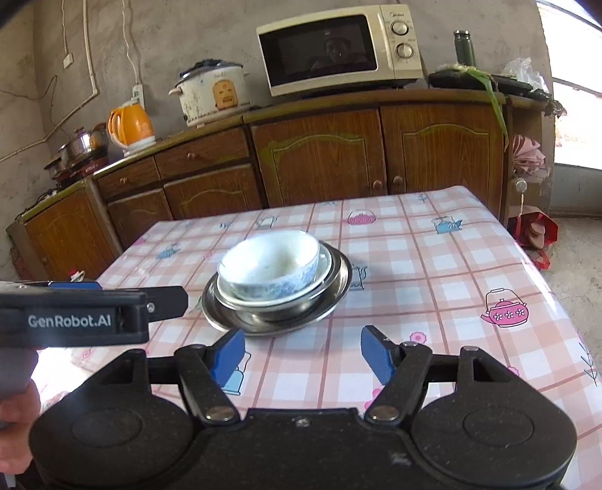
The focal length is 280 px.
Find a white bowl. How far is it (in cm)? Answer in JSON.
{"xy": [272, 256], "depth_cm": 38.9}
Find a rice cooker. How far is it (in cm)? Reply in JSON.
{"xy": [212, 89], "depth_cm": 83.2}
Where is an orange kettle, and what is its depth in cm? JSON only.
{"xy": [128, 124], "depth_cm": 91.6}
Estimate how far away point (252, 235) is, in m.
0.59
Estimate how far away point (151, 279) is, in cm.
51.7
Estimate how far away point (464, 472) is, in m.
0.03
